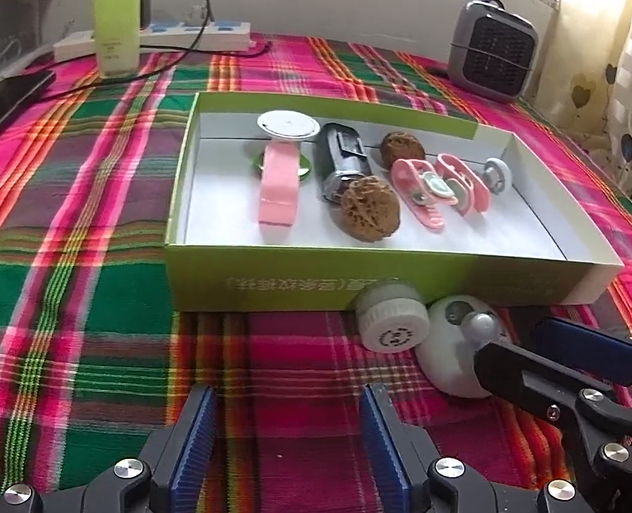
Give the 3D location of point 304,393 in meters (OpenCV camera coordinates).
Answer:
(-0.004, 0.049, 0.133)

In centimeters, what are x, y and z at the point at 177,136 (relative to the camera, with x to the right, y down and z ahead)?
(-9.3, -8.4, 24.5)

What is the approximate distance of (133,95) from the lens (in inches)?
11.56

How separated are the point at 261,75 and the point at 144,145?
0.168m

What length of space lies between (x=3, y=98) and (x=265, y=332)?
34.8 centimetres

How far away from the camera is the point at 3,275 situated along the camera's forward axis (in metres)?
0.142

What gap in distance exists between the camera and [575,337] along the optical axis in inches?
5.52

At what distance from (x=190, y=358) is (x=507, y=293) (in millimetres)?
146

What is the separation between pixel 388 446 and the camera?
0.278 feet

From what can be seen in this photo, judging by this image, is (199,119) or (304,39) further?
(304,39)

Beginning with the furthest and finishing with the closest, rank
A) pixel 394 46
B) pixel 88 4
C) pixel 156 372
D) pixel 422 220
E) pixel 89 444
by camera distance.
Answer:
pixel 394 46 > pixel 88 4 > pixel 422 220 > pixel 156 372 > pixel 89 444

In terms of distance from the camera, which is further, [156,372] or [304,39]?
[304,39]

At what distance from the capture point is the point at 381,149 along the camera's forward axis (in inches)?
9.71

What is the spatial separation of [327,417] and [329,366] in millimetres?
21

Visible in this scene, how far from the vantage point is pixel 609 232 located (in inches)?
10.93

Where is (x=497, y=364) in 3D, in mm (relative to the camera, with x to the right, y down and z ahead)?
(64, 36, 121)

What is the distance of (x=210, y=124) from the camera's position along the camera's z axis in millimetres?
238

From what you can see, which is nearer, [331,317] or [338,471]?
[338,471]

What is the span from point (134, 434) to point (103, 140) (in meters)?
0.210

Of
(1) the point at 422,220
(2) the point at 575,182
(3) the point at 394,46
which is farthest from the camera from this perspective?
(3) the point at 394,46

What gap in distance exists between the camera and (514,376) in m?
0.115

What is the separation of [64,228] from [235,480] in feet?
0.498

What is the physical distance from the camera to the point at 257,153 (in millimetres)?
238
